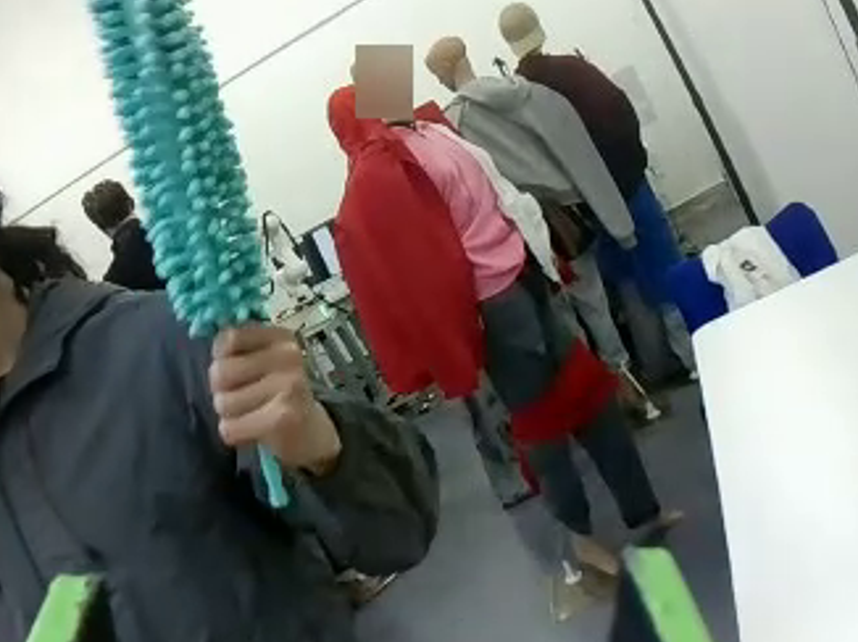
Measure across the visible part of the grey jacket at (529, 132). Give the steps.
Real size ≈ 73.0 cm
Edge pixels: (474, 80), (632, 230)
Size in the image = sqrt((632 - 474)^2 + (230 - 80)^2) = 218 px
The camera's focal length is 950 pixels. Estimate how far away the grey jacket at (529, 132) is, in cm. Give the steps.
Depth = focal length * real size / size in the image = 950 * 73.0 / 218 = 318.1 cm
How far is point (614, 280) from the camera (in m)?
3.226
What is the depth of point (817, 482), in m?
0.971
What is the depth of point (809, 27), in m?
3.027
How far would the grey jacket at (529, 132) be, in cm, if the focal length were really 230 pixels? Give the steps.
Depth = focal length * real size / size in the image = 230 * 73.0 / 218 = 77.0 cm
